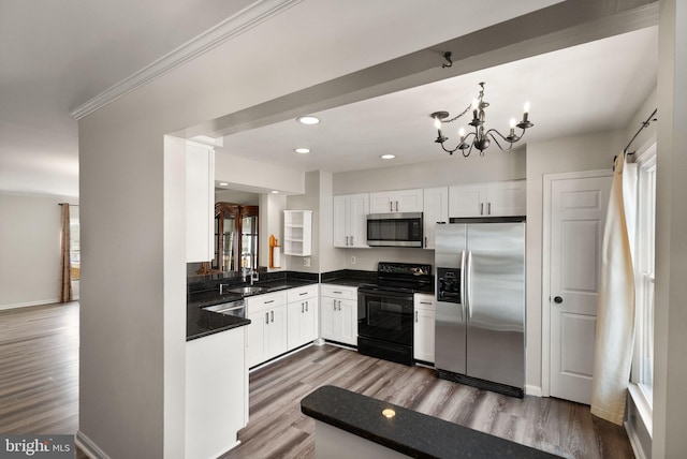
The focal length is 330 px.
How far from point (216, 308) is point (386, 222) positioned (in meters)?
2.30

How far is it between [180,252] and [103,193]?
874 millimetres

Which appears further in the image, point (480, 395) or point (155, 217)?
point (480, 395)

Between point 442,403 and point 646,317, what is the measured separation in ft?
5.70

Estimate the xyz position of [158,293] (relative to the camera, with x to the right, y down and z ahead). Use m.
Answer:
(-1.02, 0.35, 1.82)

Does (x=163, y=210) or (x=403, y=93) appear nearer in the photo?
(x=163, y=210)

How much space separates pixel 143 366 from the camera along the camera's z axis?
6.30ft

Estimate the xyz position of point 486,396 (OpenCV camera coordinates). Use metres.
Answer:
(1.39, 1.62, 3.22)

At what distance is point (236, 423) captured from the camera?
8.00 feet

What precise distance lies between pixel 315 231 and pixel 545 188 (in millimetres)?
2850

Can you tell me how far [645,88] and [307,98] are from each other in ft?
7.12

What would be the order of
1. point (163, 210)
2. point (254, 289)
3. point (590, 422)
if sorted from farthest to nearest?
1. point (254, 289)
2. point (590, 422)
3. point (163, 210)

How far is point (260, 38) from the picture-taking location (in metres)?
1.34

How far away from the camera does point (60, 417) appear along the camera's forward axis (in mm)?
2797

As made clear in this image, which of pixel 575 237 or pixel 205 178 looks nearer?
pixel 205 178

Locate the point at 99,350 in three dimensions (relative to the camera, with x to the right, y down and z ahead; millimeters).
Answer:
(-1661, 821, 2252)

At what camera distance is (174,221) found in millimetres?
1833

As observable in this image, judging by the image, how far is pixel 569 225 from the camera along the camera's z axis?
3062 mm

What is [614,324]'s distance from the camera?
2436 millimetres

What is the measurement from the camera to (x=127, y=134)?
203cm

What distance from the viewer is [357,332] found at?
14.2 feet

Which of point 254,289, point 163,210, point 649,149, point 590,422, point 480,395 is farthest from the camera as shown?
point 254,289

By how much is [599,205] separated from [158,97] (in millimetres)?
3507
